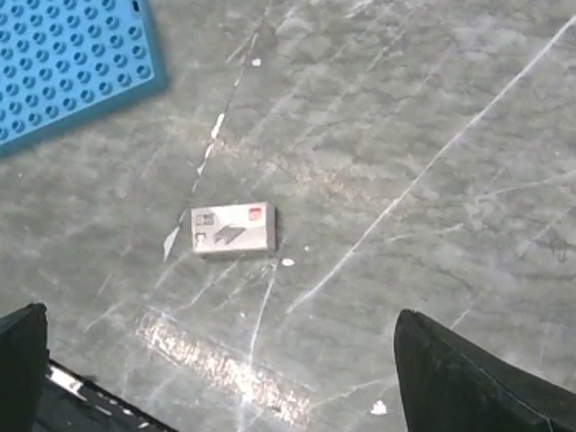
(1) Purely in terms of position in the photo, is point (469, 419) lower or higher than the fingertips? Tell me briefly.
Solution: In the photo, point (469, 419) appears lower than the fingertips.
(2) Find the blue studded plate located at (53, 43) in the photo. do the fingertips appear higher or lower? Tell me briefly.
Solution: The fingertips are lower in the photo.
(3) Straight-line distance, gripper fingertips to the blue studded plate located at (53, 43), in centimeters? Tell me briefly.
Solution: 38.5 cm.
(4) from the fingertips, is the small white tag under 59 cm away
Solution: Yes.
